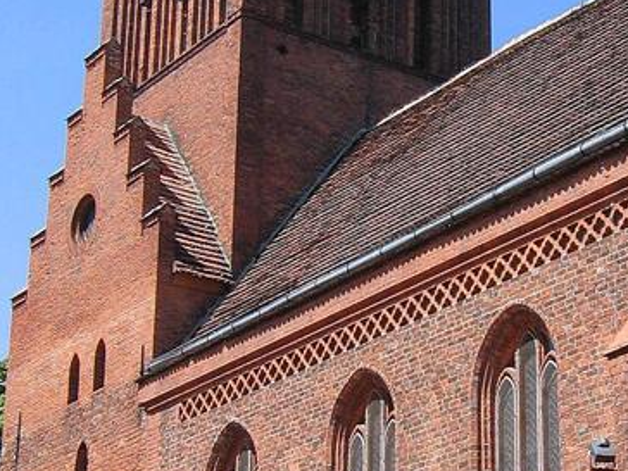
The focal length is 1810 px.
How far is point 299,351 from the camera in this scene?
22.6 m

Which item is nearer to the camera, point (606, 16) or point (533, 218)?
point (533, 218)

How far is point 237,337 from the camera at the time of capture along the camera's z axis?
2361cm

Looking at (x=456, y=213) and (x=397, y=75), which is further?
(x=397, y=75)

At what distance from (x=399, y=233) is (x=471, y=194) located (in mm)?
1096

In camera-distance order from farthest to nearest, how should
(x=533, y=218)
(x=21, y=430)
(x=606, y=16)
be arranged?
(x=21, y=430), (x=606, y=16), (x=533, y=218)

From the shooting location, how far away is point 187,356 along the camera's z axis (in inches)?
956

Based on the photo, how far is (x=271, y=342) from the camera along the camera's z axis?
22.9 m

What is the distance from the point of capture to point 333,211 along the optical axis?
84.5ft

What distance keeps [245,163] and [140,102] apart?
4.47 m

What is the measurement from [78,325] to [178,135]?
13.1ft

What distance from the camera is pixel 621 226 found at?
58.9 ft

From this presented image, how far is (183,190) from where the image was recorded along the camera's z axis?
28115 mm

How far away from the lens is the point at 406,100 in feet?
98.8

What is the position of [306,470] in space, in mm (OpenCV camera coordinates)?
(-92, 2837, 21902)

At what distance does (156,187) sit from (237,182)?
1.38 meters

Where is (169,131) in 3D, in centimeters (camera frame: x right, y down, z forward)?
(-237, -171, 2994)

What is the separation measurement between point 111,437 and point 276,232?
3.99 m

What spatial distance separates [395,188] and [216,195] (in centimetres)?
441

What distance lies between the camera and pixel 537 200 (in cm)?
1907

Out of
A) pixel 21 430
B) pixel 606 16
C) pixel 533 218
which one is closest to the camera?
pixel 533 218

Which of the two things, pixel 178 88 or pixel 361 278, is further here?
pixel 178 88

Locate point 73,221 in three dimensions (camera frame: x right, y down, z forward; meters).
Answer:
(-3.74, -0.22, 28.33)
